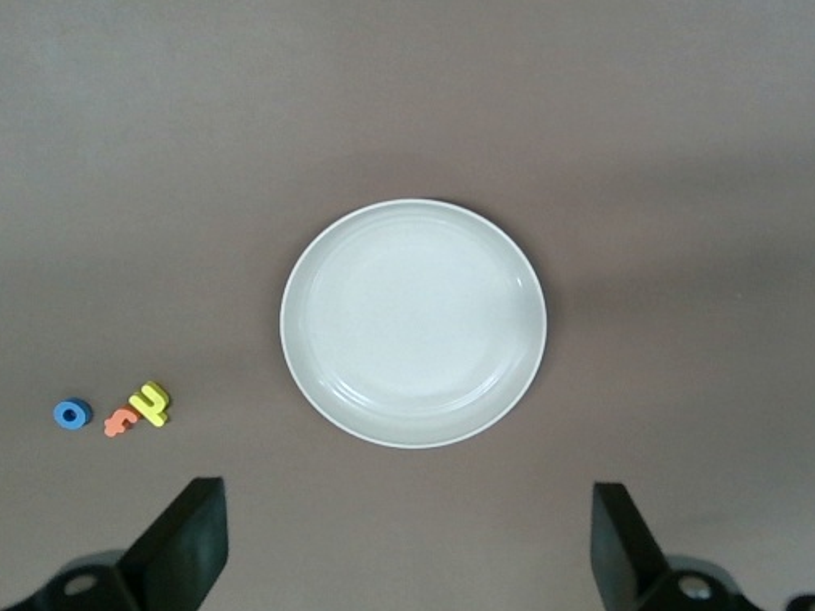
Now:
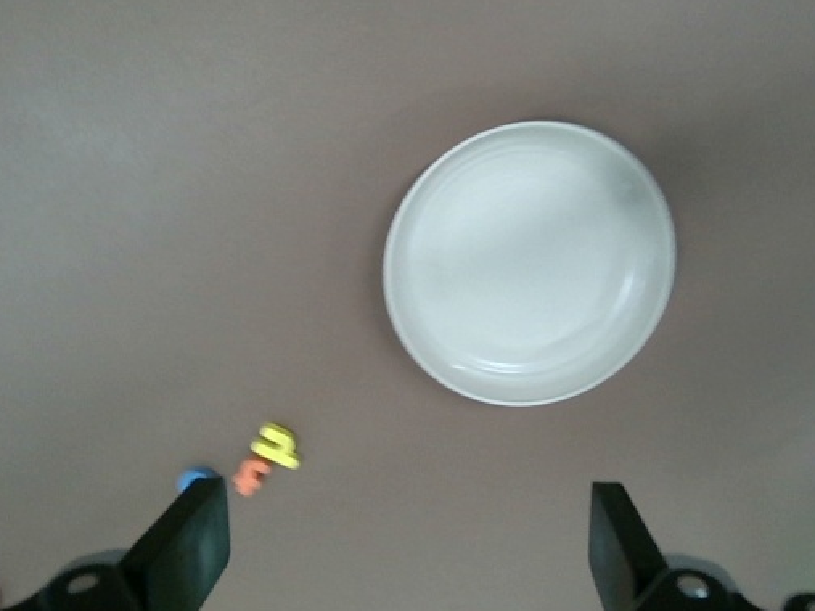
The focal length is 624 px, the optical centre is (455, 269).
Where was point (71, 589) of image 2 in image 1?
on the gripper
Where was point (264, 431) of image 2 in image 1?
[144, 388]
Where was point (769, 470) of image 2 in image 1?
[580, 572]
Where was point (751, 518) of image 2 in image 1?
[552, 609]
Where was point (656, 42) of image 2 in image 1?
[584, 171]
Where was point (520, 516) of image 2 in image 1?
[346, 537]
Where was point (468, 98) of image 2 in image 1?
[407, 165]
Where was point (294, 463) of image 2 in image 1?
[161, 423]
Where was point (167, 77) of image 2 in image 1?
[156, 63]
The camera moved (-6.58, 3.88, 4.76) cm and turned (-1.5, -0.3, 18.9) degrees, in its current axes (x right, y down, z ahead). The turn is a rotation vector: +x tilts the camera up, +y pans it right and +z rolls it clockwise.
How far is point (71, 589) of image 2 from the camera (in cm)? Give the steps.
Same point in image 1: it moves with the camera, so can't triangulate
Estimated depth ≈ 10.3 cm
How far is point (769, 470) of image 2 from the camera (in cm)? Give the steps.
Same point in image 1: (580, 572)
Lens distortion: small
With the camera's turn undone = (580, 572) rotated by (1.5, 0.3, -18.9) degrees = (670, 496)
Shift in x = 670 - 769 = -99 px
Pixels from centre = 670 - 455 = 215 px
Depth = (focal length * move right - pixels from centre * move ahead) / shift = (624 * (-6.58) - 215 * 4.76) / (-99) = (-4105.92 - 1023.4) / (-99) = -5129.32 / (-99) = 51.8 cm
